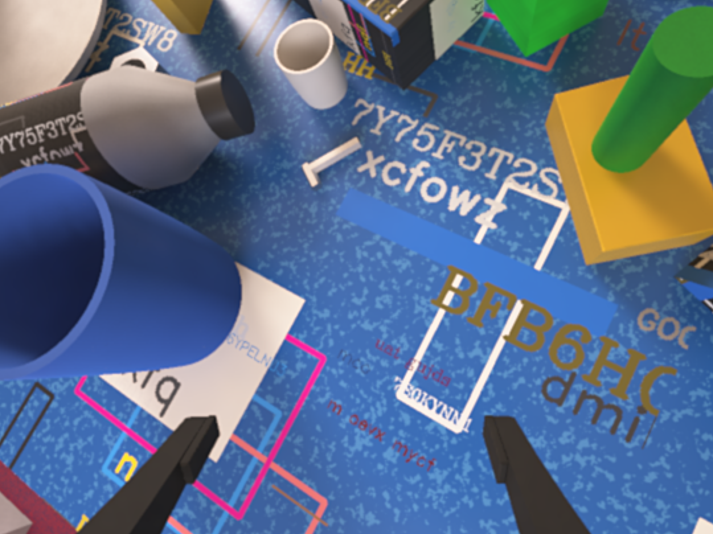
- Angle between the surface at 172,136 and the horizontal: 63 deg
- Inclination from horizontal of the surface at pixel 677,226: 0 deg
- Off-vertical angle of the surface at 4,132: 80 deg
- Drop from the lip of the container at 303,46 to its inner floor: 2.8cm
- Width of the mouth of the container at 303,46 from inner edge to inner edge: 2.8cm
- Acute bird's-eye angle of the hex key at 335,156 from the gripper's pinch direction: 27 deg
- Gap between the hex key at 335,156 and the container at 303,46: 2.6cm
